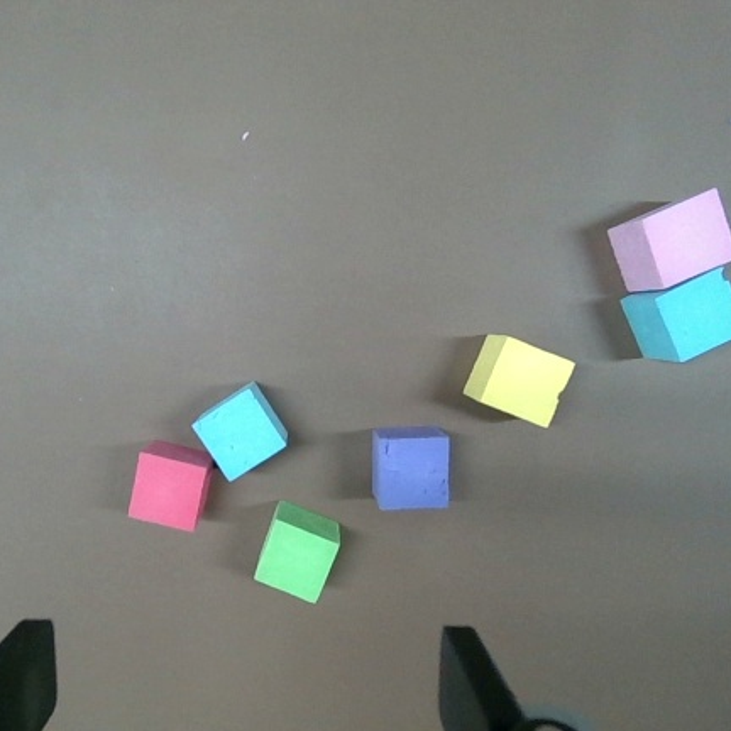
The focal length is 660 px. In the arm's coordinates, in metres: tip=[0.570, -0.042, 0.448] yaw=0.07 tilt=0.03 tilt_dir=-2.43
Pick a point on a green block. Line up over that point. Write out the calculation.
Green block: at (302, 545)
Going straight down, the gripper lands at: (292, 427)
Error right in the picture ≈ 0.007 m
Error up in the picture ≈ -0.097 m
Picture right, in the arm's axes = (cos(yaw), sin(yaw)) = (cos(0.07), sin(0.07)) = (0.998, 0.070)
Picture up, in the arm's axes = (-sin(yaw), cos(yaw)) = (-0.070, 0.998)
Move = error right * picture right + error up * picture up = 0.007 * (0.998, 0.070) + (-0.097) * (-0.070, 0.998) = (0.014, -0.096) m
Goal = tip + move = (0.570, -0.042) + (0.014, -0.096) = (0.584, -0.138) m
Distance to move = sqrt(0.014^2 + (-0.096)^2) = 0.097 m
Lined up before moving (within 0.02 m)? 0.097 >= 0.02, so no
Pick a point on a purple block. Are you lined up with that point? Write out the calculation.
Purple block: at (410, 456)
Going straight down, the gripper lands at: (292, 427)
Error right in the picture ≈ 0.101 m
Error up in the picture ≈ -0.018 m
Picture right, in the arm's axes = (cos(yaw), sin(yaw)) = (cos(0.07), sin(0.07)) = (0.998, 0.070)
Picture up, in the arm's axes = (-sin(yaw), cos(yaw)) = (-0.070, 0.998)
Move = error right * picture right + error up * picture up = 0.101 * (0.998, 0.070) + (-0.018) * (-0.070, 0.998) = (0.102, -0.011) m
Goal = tip + move = (0.570, -0.042) + (0.102, -0.011) = (0.672, -0.053) m
Distance to move = sqrt(0.102^2 + (-0.011)^2) = 0.103 m
Lined up (within 0.02 m)? 0.103 >= 0.02, so no
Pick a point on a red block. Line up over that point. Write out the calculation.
Red block: at (170, 494)
Going straight down, the gripper lands at: (292, 427)
Error right in the picture ≈ -0.106 m
Error up in the picture ≈ -0.050 m
Picture right, in the arm's axes = (cos(yaw), sin(yaw)) = (cos(0.07), sin(0.07)) = (0.998, 0.070)
Picture up, in the arm's axes = (-sin(yaw), cos(yaw)) = (-0.070, 0.998)
Move = error right * picture right + error up * picture up = -0.106 * (0.998, 0.070) + (-0.050) * (-0.070, 0.998) = (-0.102, -0.057) m
Goal = tip + move = (0.570, -0.042) + (-0.102, -0.057) = (0.468, -0.099) m
Distance to move = sqrt((-0.102)^2 + (-0.057)^2) = 0.117 m
Lined up before moving (within 0.02 m)? 0.117 >= 0.02, so no
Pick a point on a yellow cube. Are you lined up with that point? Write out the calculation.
Yellow cube: at (518, 379)
Going straight down, the gripper lands at: (292, 427)
Error right in the picture ≈ 0.191 m
Error up in the picture ≈ 0.045 m
Picture right, in the arm's axes = (cos(yaw), sin(yaw)) = (cos(0.07), sin(0.07)) = (0.998, 0.070)
Picture up, in the arm's axes = (-sin(yaw), cos(yaw)) = (-0.070, 0.998)
Move = error right * picture right + error up * picture up = 0.191 * (0.998, 0.070) + 0.045 * (-0.070, 0.998) = (0.187, 0.058) m
Goal = tip + move = (0.570, -0.042) + (0.187, 0.058) = (0.757, 0.016) m
Distance to move = sqrt(0.187^2 + 0.058^2) = 0.196 m
Lined up (within 0.02 m)? 0.196 >= 0.02, so no
